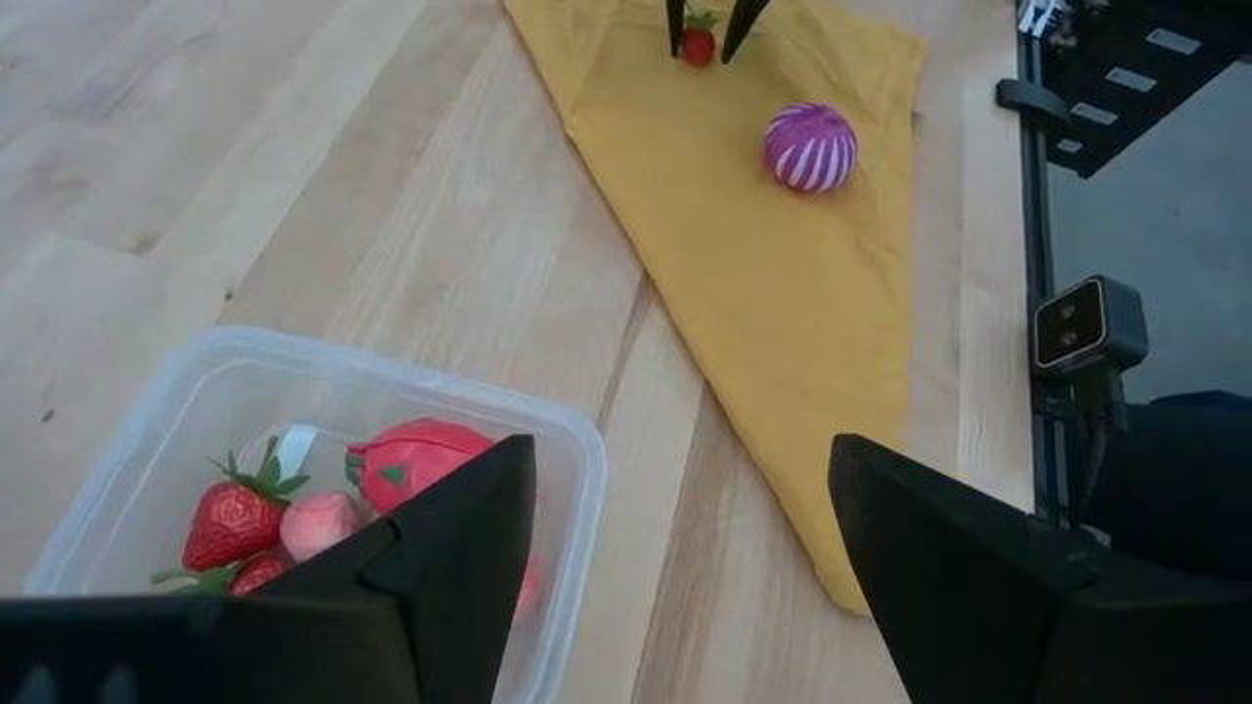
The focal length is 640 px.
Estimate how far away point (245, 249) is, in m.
0.32
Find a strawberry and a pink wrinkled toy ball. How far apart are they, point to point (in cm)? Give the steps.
Strawberry: at (237, 519), depth ≈ 23.5 cm
Pink wrinkled toy ball: at (810, 137), depth ≈ 36.0 cm
Difference across the image ≈ 31.2 cm
Depth difference = 36.0 − 23.5 = 12.5 cm
Straight-line distance = √(difference across the image² + depth difference²) = √(31.2² + 12.5²) = 33.6 cm
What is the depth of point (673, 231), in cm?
35.5
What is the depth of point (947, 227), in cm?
40.5
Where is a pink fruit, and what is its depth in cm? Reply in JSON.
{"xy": [323, 517], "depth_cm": 23.5}
